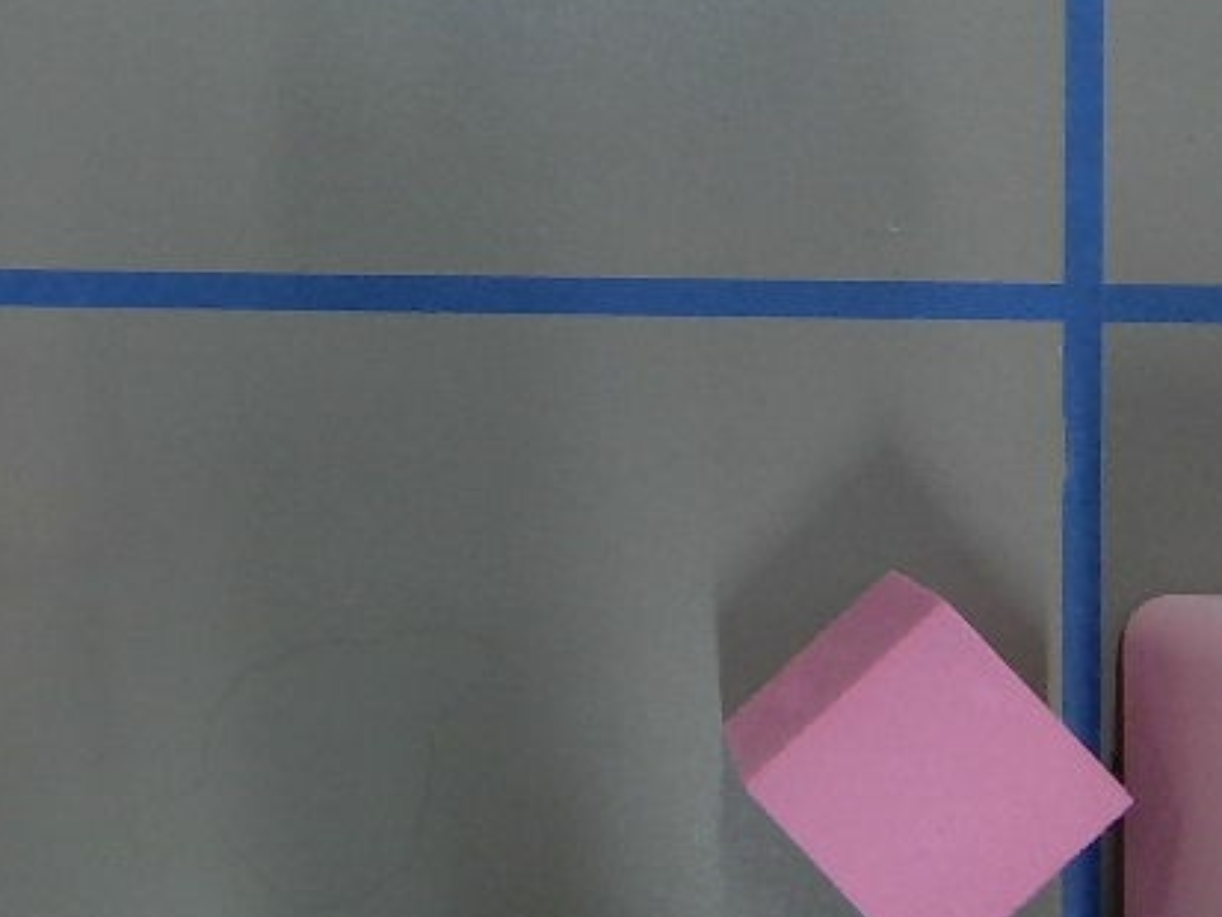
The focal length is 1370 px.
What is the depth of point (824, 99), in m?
0.366
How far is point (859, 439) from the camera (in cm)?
36.1
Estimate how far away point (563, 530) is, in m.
0.364
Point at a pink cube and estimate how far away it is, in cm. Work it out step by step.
Position in the image: (921, 770)
Edge pixels: (802, 648), (1035, 896)
Size in pixels = √((1035 − 802)² + (896 − 648)²) = 340 px
Actual size ≈ 7.8 cm
Distance = focal length × actual size ÷ size in pixels = 1370 × 7.8 ÷ 340 = 31.4 cm
